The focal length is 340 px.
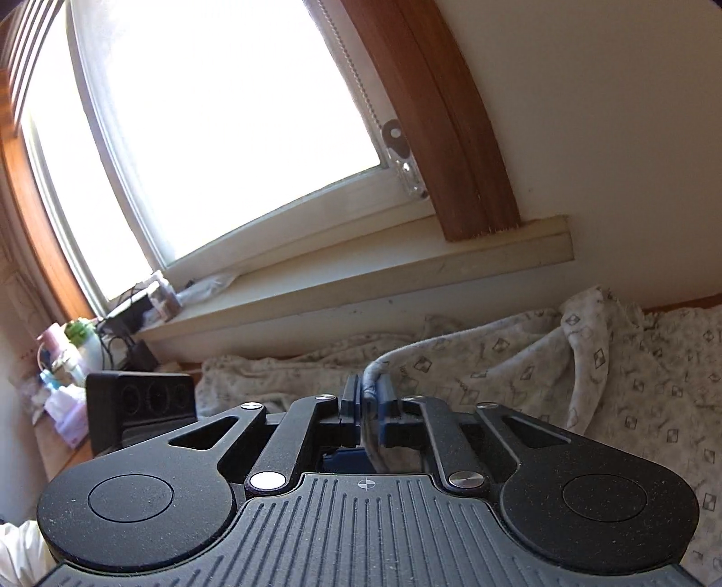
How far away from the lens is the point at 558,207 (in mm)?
242

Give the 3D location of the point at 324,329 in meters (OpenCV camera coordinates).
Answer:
(-0.051, 0.029, 0.385)

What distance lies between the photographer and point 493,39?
0.189m

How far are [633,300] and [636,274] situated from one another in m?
0.028

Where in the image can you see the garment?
(497, 361)

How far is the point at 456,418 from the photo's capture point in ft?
0.273

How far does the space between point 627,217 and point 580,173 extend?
0.200 feet

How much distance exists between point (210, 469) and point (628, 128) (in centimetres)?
33.1

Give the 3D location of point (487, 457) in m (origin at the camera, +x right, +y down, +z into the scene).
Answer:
(0.029, 0.037, 0.072)

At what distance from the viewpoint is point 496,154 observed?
0.236 metres

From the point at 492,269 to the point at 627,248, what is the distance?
0.139m

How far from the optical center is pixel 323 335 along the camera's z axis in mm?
389

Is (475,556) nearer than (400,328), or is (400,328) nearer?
(475,556)

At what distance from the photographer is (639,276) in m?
0.242

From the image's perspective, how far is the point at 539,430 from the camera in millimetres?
73

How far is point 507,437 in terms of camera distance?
7.0 centimetres

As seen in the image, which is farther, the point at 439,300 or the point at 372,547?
the point at 439,300

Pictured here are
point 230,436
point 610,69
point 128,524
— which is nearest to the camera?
point 128,524
